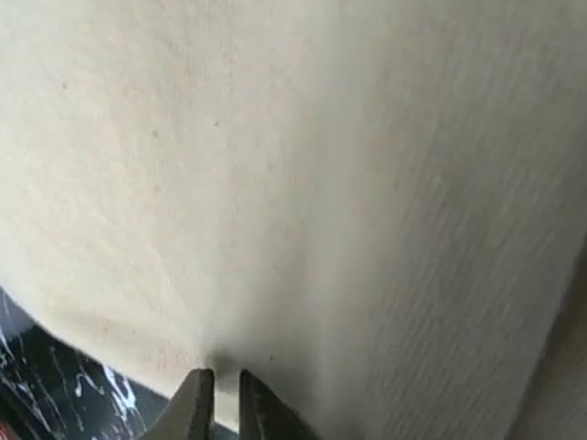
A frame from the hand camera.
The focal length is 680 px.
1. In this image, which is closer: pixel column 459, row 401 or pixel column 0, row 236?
pixel column 459, row 401
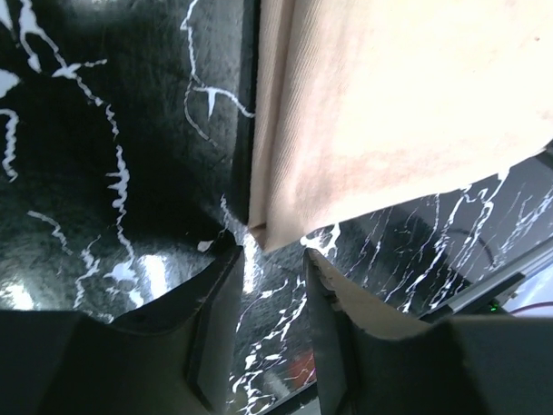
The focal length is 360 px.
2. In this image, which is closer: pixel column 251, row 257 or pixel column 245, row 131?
pixel column 245, row 131
